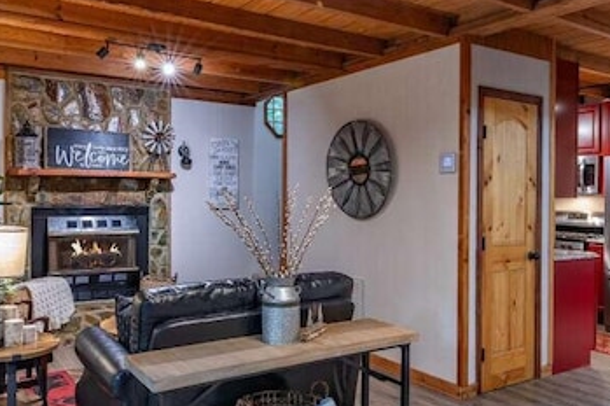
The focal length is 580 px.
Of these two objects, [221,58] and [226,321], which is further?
[221,58]

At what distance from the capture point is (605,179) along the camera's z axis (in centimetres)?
581

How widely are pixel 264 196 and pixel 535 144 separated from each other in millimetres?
3429

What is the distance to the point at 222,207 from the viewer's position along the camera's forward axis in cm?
655

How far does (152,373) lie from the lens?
2117mm

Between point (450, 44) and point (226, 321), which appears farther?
point (450, 44)

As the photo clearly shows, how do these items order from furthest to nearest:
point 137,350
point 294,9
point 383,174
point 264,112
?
point 264,112 → point 383,174 → point 294,9 → point 137,350

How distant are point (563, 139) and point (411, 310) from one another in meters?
1.80

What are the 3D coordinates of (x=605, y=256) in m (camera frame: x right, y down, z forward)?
(3.03, 0.54, 5.80)

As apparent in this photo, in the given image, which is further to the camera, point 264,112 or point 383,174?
point 264,112

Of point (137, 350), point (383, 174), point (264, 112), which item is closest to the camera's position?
point (137, 350)

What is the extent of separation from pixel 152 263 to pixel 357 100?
2.76 metres

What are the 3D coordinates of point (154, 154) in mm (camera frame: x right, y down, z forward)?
(-1550, -498, 6032)

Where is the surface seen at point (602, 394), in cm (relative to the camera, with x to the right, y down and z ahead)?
(205, 132, 398)

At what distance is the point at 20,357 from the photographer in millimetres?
2808

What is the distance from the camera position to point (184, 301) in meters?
2.59

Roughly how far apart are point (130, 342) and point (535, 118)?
10.6 ft

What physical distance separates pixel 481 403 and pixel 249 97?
13.7ft

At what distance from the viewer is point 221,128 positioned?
654 centimetres

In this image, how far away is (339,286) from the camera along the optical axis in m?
3.11

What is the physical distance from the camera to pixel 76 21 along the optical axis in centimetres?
384

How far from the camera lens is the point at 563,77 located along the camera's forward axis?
14.8ft

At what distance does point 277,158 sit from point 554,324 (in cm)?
366
